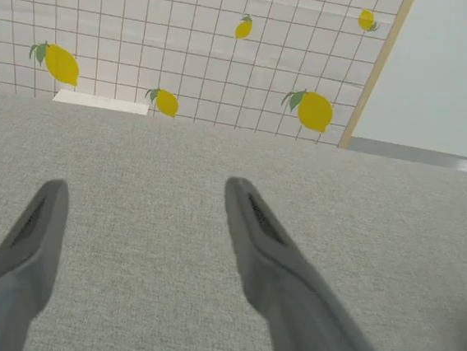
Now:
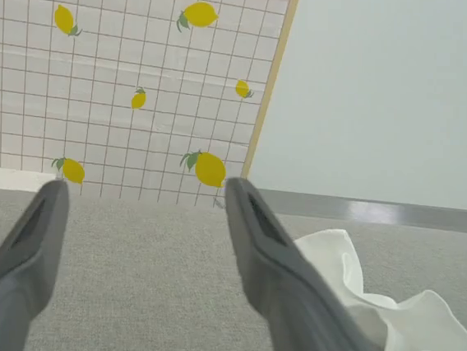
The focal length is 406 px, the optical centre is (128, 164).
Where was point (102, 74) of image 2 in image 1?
out of view
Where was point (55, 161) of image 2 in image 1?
[149, 92]
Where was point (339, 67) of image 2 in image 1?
out of view
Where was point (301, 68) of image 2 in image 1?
[438, 0]
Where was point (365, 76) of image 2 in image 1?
out of view
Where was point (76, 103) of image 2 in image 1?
[176, 30]
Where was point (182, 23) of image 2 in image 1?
out of view
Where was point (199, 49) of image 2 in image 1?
out of view
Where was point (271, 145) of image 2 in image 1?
[388, 89]
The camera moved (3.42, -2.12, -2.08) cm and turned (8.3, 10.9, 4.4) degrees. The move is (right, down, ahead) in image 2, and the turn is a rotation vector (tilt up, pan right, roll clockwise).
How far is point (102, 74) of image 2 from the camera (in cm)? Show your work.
Same point in image 1: out of view, so can't triangulate
Depth by eye: about 91.0 cm
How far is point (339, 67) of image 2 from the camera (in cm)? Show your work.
Same point in image 1: out of view, so can't triangulate
Depth by eye: about 110.0 cm
